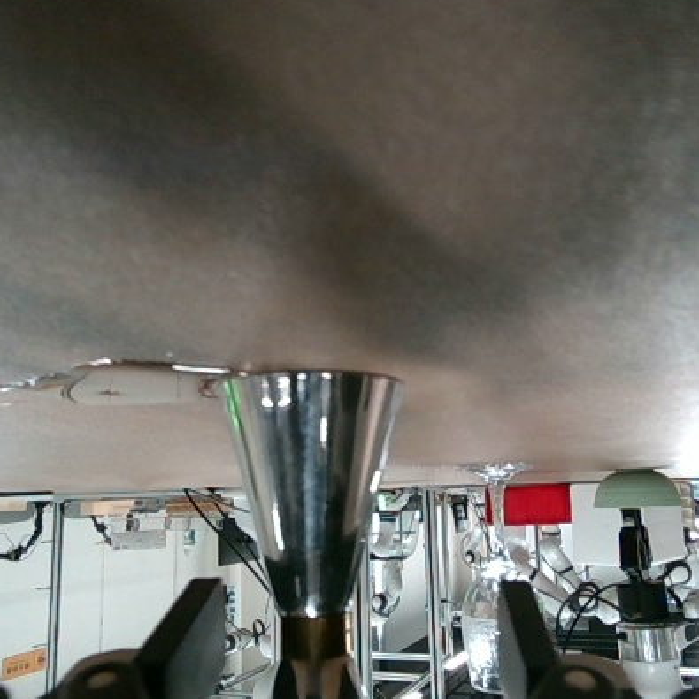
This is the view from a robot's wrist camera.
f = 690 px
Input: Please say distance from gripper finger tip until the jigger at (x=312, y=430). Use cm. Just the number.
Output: 5.7
